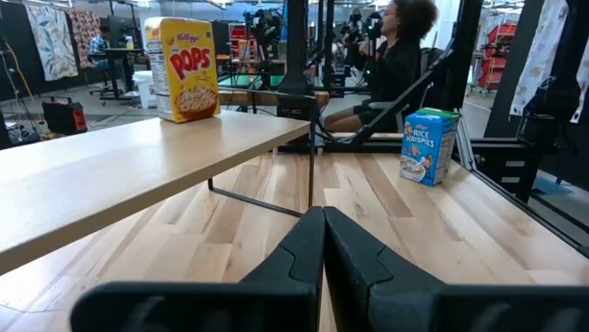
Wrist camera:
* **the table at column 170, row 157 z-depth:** 0.278 m.
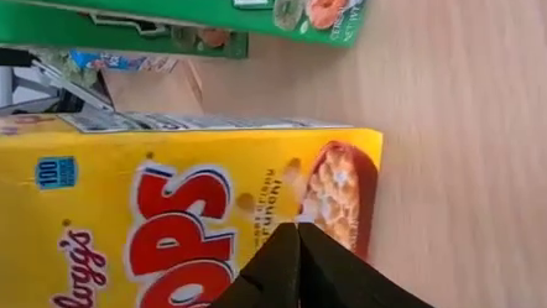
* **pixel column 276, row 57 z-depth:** 0.187 m.
